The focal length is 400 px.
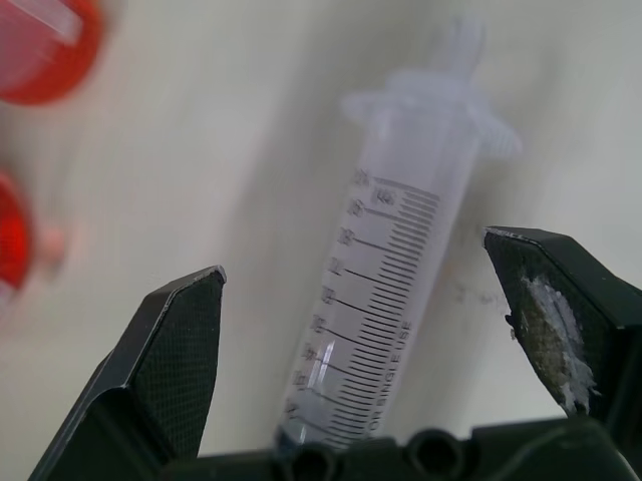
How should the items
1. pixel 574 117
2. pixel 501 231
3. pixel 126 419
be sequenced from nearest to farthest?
1. pixel 126 419
2. pixel 501 231
3. pixel 574 117

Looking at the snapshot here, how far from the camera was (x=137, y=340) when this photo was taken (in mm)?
68

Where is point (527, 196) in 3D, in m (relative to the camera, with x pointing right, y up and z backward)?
(0.069, 0.014, -0.128)

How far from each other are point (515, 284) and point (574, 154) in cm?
6.7

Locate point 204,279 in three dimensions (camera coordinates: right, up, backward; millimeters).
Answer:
(-26, -9, -94)

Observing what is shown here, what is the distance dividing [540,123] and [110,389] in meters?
0.139

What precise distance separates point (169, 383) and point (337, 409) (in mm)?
60

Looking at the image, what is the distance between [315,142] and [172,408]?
0.106 metres

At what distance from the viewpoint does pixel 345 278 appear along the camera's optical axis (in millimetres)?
116

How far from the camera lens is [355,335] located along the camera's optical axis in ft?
0.376

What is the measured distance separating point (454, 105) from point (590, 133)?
4.9cm

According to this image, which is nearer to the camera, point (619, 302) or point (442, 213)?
point (619, 302)

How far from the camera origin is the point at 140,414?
61mm

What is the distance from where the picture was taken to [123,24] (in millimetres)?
161

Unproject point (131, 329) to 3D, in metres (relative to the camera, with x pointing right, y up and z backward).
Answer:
(-0.033, -0.016, -0.071)

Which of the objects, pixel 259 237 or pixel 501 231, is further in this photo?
pixel 259 237

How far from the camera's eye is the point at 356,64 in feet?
0.480

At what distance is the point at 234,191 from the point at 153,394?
9.7cm

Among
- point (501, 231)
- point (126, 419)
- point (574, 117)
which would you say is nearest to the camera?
point (126, 419)

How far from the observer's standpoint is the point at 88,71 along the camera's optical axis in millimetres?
163

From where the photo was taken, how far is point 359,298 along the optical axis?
4.51 inches

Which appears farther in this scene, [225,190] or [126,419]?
[225,190]

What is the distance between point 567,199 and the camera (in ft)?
0.413
